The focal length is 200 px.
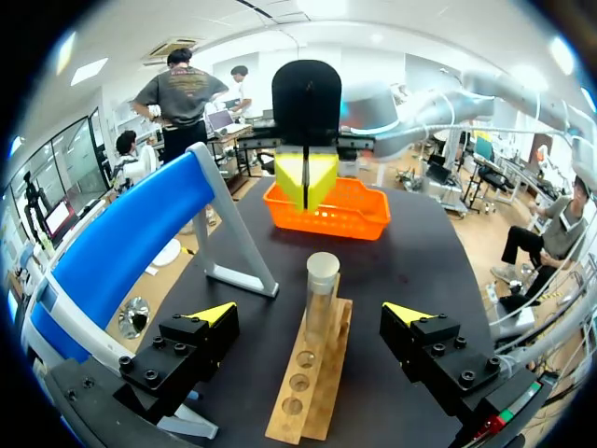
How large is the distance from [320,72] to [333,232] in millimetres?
367

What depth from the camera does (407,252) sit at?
1.415 ft

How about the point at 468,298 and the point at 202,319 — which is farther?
the point at 468,298

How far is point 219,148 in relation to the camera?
2.50 meters

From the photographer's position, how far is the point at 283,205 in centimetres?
44.4

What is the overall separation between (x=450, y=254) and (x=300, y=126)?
1.562ft

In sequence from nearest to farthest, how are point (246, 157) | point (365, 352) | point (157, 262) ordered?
point (365, 352) < point (157, 262) < point (246, 157)

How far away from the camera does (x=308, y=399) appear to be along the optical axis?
154 mm

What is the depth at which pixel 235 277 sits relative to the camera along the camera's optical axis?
0.37 metres

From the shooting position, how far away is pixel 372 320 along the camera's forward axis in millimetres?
310

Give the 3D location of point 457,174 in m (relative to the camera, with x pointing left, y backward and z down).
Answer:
(-2.031, -2.034, -0.806)

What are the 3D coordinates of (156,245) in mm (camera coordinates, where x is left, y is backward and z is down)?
(147, -151, 12)

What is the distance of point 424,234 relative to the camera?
18.83 inches

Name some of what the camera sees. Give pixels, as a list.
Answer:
- tube (322, 292)

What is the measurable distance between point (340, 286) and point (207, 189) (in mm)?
285

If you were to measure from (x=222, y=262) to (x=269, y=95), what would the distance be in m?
5.34

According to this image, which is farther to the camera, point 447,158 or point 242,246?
point 447,158

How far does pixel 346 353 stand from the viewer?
0.880 feet
